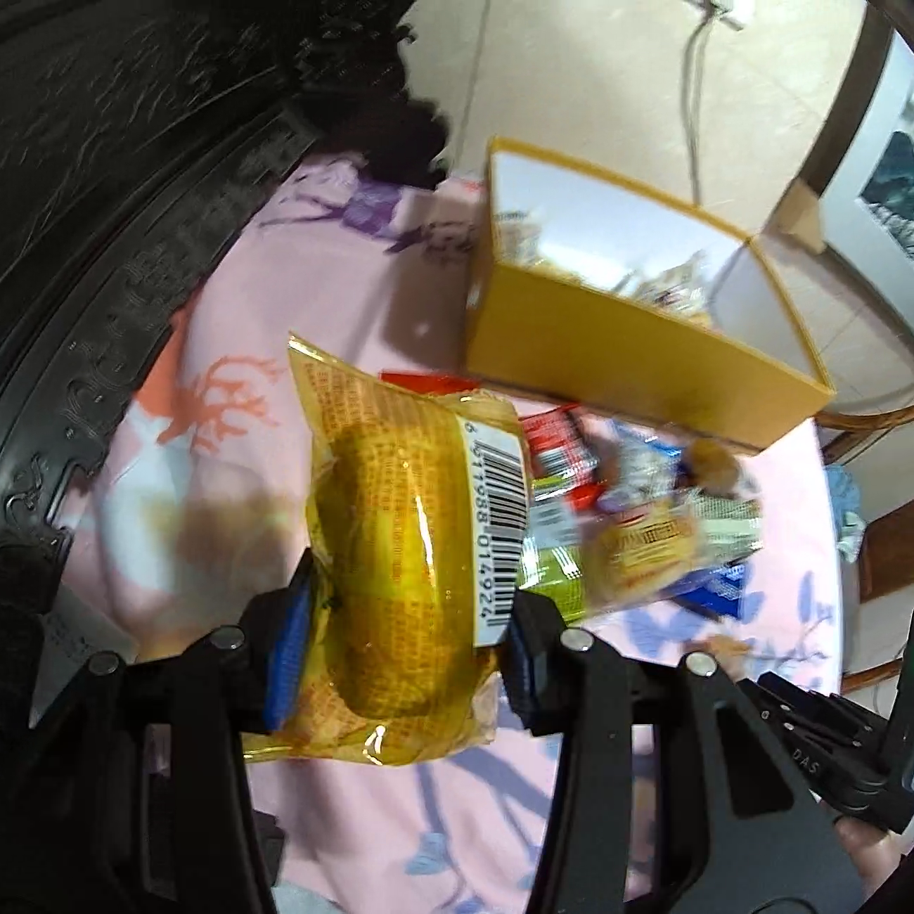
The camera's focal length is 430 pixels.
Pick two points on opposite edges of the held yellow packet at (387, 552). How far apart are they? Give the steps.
Actual span ≈ 4.9 cm
Opposite edges: (311, 548), (521, 560)
Span in the image = √((521 - 311)² + (560 - 548)²) = 210 px
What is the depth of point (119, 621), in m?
0.215
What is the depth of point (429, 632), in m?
0.085
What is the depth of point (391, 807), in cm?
18.6
